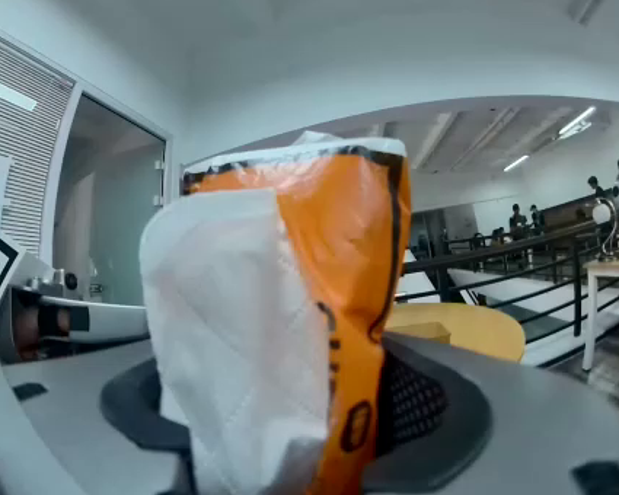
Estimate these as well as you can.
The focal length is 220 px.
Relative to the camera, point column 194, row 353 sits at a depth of 0.07 metres.
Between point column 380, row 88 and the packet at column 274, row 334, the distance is 1.95 metres.
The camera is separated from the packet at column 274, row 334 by 0.07 metres.
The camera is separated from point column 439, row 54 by 1.34 metres.
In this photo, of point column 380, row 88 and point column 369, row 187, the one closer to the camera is point column 369, row 187.
